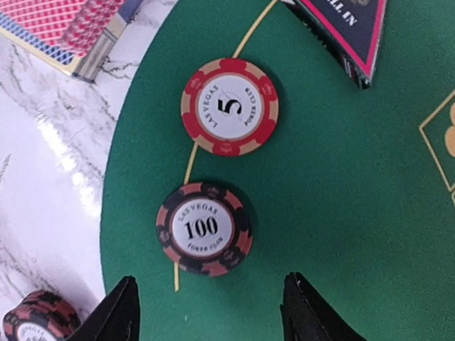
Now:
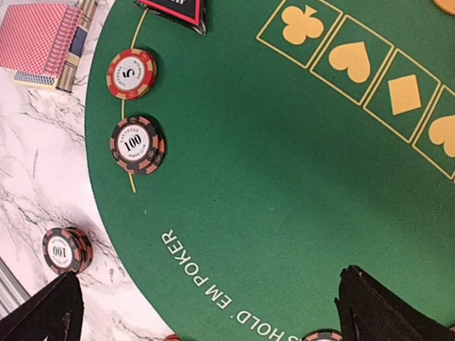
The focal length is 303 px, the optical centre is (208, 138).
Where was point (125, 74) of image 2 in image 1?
[223, 107]
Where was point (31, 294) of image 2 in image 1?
out of view
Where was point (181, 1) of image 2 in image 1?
[350, 20]
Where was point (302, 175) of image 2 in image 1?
[394, 311]
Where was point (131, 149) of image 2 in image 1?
[196, 237]
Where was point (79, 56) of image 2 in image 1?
[127, 22]
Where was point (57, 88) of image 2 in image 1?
[75, 74]
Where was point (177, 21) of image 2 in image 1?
[333, 48]
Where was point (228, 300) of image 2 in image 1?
out of view
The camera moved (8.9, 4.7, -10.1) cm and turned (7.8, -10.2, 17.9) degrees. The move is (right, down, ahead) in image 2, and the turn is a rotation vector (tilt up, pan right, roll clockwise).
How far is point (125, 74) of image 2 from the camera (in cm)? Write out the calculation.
Match in image 1: (223, 107)
Lens distortion: small
With the camera's turn undone = (223, 107) rotated by (-7.8, 10.2, -17.9) degrees = (273, 136)
Parallax in x = 273 - 125 = 148 px
Pixels from centre = 273 - 208 = 65 px
Depth = (focal length · move right - pixels from centre · move ahead) / parallax = (303 · 8.9 - 65 · (-10.1)) / 148 = (2696.7 - (-656.5)) / 148 = 3353.2 / 148 = 22.7 cm
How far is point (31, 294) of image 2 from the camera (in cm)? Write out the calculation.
Match in image 1: out of view, so can't triangulate
Depth by eye ≈ 24.2 cm
